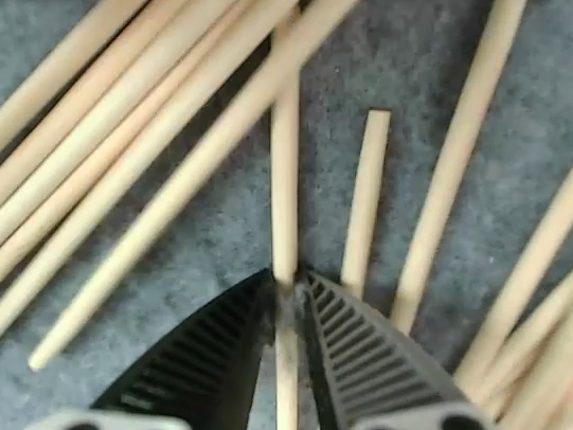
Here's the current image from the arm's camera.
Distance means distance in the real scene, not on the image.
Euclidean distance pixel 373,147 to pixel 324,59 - 2.1 centimeters.
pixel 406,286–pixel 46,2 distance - 10.0 centimeters.
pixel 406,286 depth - 11.5 centimeters.
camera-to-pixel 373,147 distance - 10.1 centimeters.
